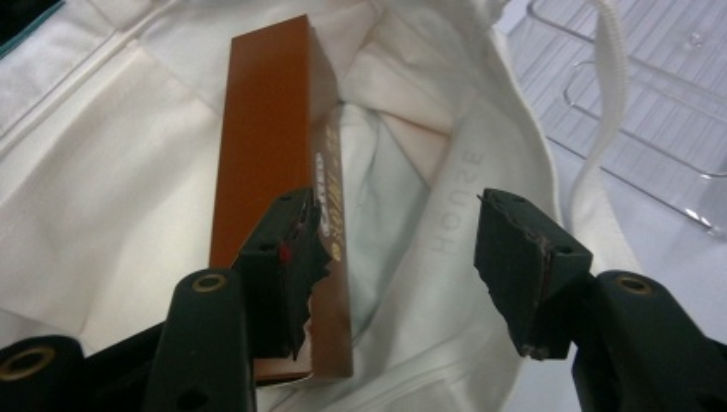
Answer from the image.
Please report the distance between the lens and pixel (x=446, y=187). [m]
Approx. 0.182m
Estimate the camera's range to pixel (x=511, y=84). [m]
Approx. 0.160m
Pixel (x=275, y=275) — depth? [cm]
Approx. 7.3cm
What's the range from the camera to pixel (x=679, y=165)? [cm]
Approx. 22.4cm
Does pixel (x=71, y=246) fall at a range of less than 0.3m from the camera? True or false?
True
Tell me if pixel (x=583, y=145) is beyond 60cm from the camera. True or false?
False
